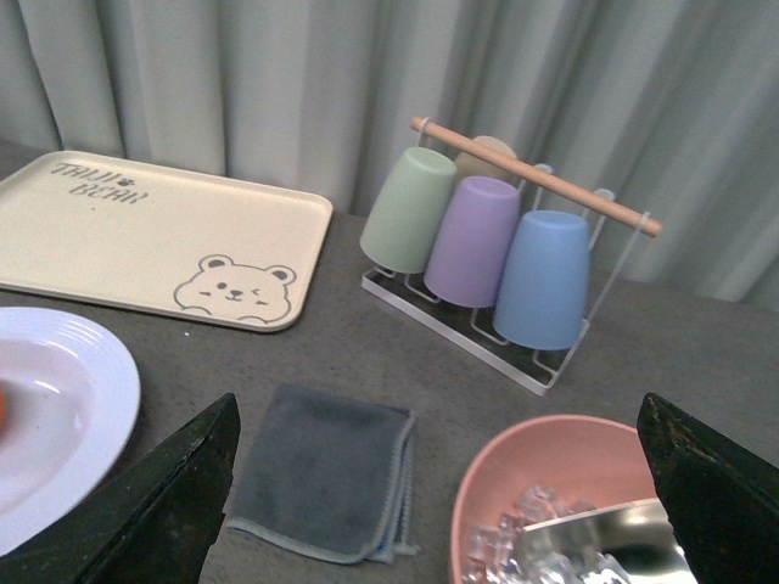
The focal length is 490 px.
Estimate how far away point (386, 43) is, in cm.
57.3
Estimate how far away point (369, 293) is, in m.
0.55
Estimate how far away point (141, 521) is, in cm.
6.7
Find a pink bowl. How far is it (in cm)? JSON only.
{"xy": [548, 467], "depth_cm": 34.1}
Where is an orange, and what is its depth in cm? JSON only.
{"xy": [4, 410], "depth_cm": 36.8}
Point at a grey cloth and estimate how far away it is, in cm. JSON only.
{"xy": [323, 476], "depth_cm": 36.0}
